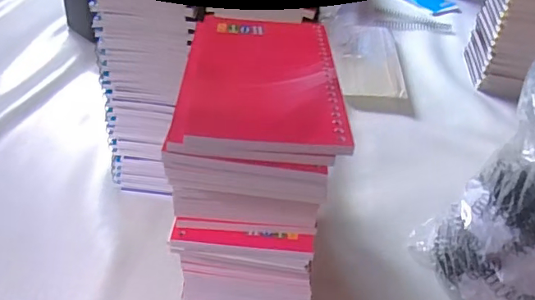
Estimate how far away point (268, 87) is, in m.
0.270
